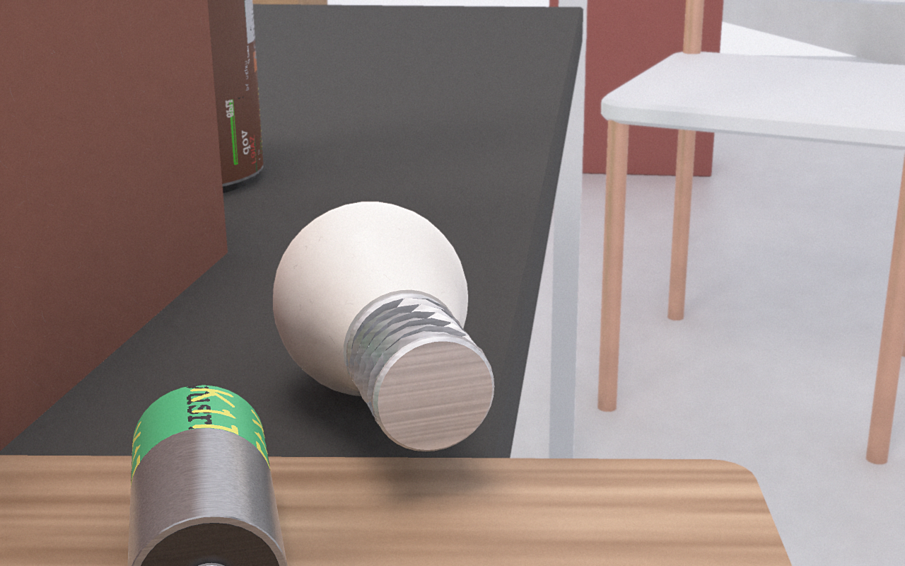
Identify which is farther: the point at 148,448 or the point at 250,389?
the point at 250,389

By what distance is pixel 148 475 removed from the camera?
21.1 cm

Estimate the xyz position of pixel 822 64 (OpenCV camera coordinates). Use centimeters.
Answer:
(56.4, -33.3, 182.8)

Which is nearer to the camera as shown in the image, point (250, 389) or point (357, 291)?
point (357, 291)

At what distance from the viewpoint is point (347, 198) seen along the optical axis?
45.0 centimetres

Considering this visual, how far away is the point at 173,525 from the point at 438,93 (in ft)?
1.501

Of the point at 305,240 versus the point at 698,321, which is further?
the point at 698,321

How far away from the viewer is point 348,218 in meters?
0.273

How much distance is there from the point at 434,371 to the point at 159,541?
0.066 metres

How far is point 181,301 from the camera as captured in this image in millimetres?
353

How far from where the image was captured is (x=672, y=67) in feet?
5.946

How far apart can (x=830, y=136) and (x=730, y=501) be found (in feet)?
4.360

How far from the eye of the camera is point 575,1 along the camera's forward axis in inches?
51.86

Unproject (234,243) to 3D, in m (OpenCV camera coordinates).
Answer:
(-0.073, -0.013, 0.402)

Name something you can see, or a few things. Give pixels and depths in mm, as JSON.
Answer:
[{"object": "bulb", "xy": [385, 322], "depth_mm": 247}]

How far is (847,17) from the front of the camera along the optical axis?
174.71 inches

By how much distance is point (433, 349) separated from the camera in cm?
23.3

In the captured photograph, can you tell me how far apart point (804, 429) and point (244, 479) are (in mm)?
1596
